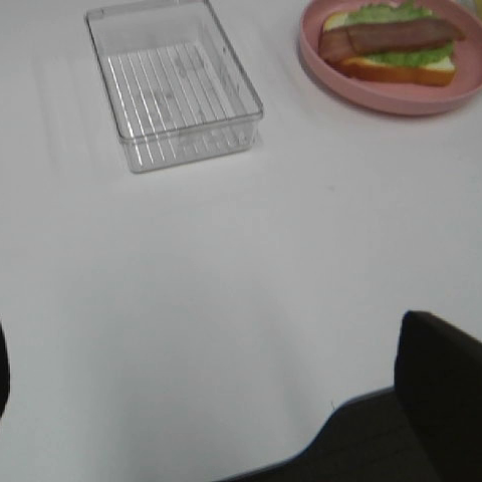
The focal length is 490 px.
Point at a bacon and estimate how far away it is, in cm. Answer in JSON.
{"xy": [360, 39], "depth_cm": 52.8}
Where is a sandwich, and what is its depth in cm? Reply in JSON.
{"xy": [381, 42], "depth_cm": 52.5}
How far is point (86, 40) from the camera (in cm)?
57.4
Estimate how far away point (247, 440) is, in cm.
33.1
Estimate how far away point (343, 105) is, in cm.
52.2
